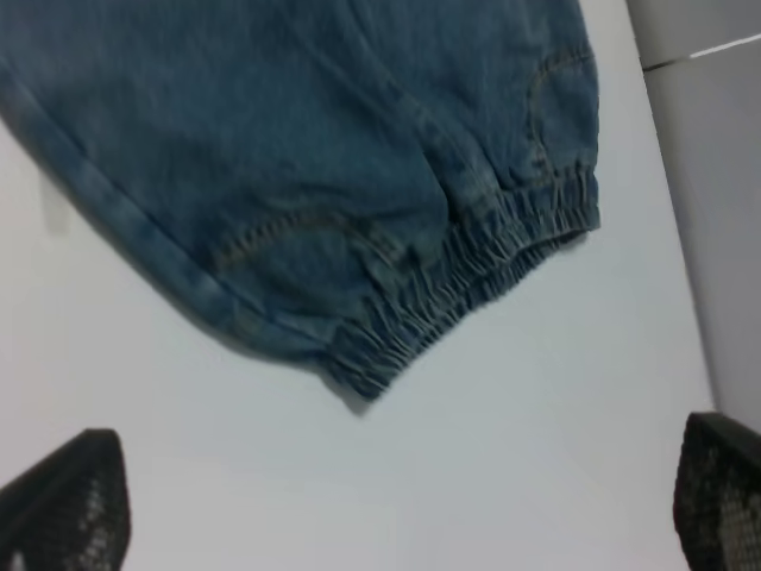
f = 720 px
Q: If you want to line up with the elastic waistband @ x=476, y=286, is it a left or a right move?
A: Right
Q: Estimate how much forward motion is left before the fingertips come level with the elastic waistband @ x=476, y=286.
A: 316 millimetres
